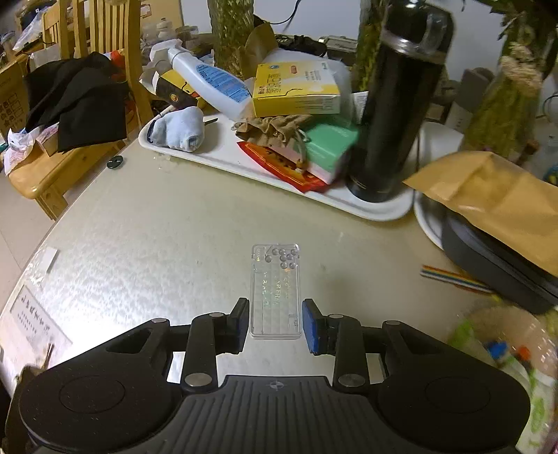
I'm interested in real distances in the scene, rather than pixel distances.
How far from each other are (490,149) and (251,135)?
1.160ft

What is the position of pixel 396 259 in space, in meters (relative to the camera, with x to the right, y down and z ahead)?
(0.132, 0.019, 0.267)

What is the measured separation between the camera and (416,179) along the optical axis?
245 millimetres

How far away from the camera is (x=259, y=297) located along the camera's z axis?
147mm

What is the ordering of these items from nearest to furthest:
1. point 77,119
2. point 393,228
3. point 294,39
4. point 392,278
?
point 392,278 < point 393,228 < point 77,119 < point 294,39

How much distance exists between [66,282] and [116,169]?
19.7 centimetres

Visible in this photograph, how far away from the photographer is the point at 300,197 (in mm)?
311

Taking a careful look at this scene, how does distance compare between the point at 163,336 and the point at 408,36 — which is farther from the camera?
the point at 408,36

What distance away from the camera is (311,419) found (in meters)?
0.04

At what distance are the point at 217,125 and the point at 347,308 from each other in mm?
334

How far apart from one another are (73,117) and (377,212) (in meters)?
0.67

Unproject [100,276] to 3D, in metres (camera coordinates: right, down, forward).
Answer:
(-0.206, 0.040, 0.256)

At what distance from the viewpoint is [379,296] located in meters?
0.25

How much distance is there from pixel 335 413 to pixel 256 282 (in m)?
0.11

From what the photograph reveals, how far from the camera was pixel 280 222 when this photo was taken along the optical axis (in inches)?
11.50

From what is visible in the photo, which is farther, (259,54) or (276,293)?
(259,54)

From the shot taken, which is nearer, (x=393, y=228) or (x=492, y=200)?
(x=492, y=200)

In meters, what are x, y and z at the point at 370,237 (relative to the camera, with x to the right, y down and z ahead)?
(0.106, -0.006, 0.282)

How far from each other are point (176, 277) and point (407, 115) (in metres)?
0.28

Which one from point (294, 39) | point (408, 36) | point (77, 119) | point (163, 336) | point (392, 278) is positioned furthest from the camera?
point (294, 39)

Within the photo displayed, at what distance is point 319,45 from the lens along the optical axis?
52.7cm

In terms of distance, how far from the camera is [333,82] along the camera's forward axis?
0.26m

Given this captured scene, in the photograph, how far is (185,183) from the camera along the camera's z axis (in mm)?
327
